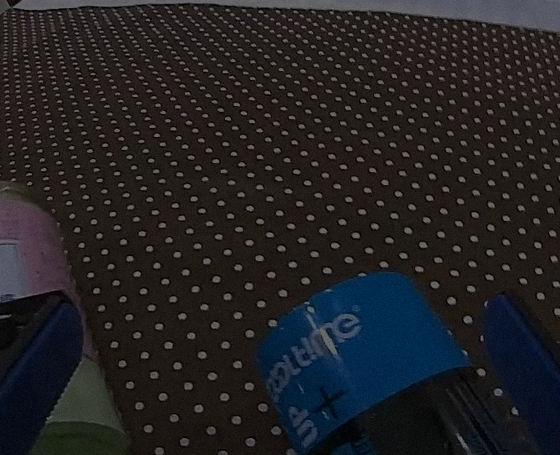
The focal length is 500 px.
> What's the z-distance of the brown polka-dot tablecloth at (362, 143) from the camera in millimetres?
306 millimetres.
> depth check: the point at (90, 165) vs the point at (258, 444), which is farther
The point at (90, 165).
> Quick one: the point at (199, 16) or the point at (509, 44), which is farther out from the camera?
The point at (199, 16).
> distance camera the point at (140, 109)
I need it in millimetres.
359 millimetres.
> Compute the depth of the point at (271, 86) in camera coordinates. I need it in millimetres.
358 millimetres.
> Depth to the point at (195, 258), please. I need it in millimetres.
261 millimetres.
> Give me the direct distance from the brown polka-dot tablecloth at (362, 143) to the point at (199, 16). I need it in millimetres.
251 millimetres.
